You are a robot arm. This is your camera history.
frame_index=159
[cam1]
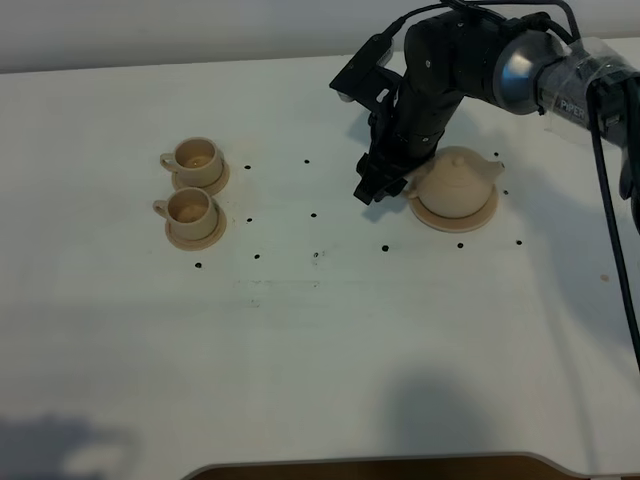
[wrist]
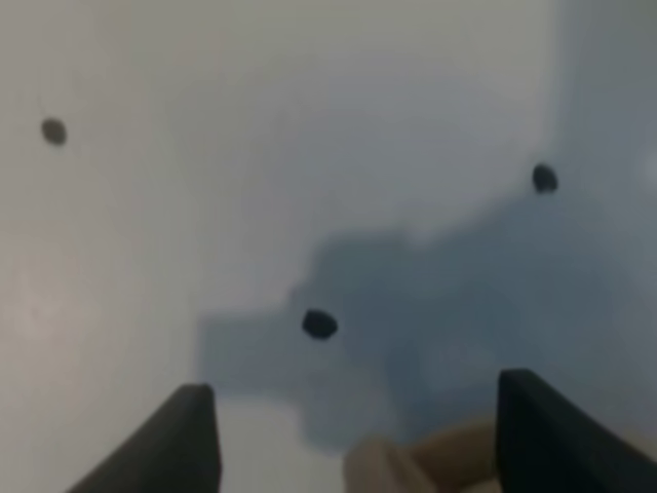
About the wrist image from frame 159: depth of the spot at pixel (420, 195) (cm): 16.9
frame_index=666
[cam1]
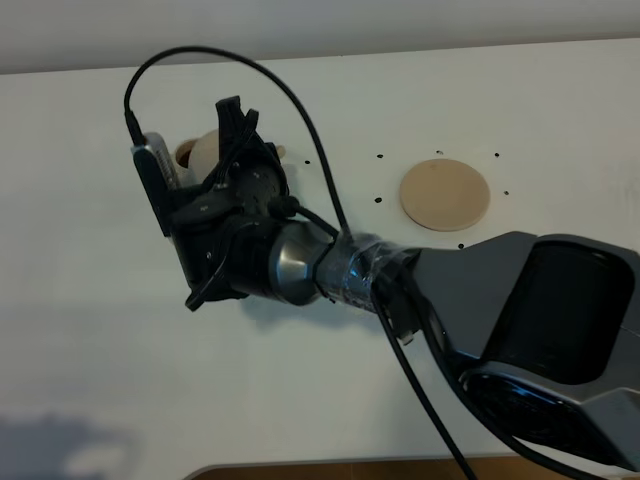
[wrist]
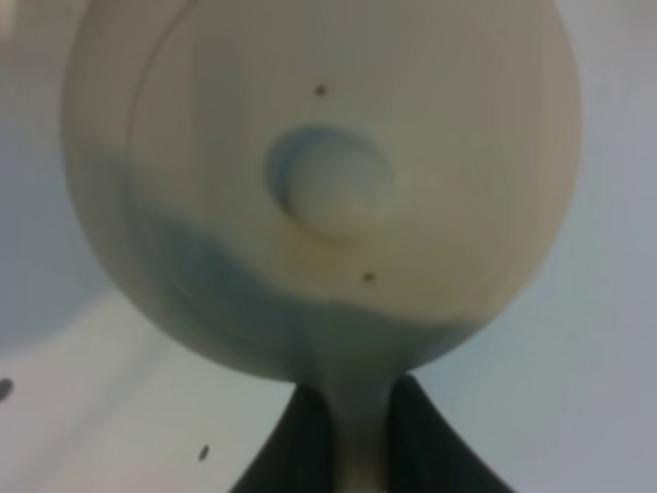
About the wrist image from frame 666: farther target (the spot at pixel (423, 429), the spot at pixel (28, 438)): spot at pixel (28, 438)
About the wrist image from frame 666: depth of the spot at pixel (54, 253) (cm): 16.3
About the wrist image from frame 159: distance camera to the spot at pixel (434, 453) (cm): 16.0
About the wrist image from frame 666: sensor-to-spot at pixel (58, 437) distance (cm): 19.1
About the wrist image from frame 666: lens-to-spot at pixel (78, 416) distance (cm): 19.4
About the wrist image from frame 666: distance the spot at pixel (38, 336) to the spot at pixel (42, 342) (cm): 0.3
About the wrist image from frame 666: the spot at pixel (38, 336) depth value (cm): 16.9
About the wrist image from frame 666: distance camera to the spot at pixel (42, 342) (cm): 17.1
